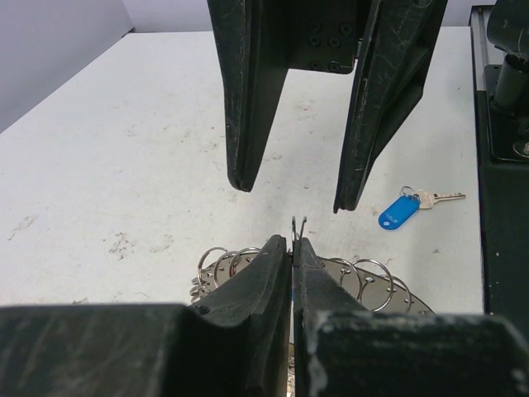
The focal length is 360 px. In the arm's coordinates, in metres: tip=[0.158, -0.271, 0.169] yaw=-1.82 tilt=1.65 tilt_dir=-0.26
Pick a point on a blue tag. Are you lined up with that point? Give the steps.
Blue tag: pixel (404, 207)
Where the gripper would land if lowered straight down: (323, 374)
Error right in the picture ~ 0.085 m
Error up in the picture ~ 0.150 m
Picture right, in the arm's axes = (cos(yaw), sin(yaw)) = (cos(-1.82), sin(-1.82)) = (-0.247, -0.969)
Picture up, in the arm's axes = (-sin(yaw), cos(yaw)) = (0.969, -0.247)
Move = error right * picture right + error up * picture up = 0.085 * (-0.247, -0.969) + 0.150 * (0.969, -0.247) = (0.124, -0.119) m
Goal = tip + move = (0.158, -0.271) + (0.124, -0.119) = (0.282, -0.390) m
Length of the move = sqrt(0.124**2 + (-0.119)**2) = 0.172 m
Lined up (within 0.02 m)? 0.172 >= 0.02, so no
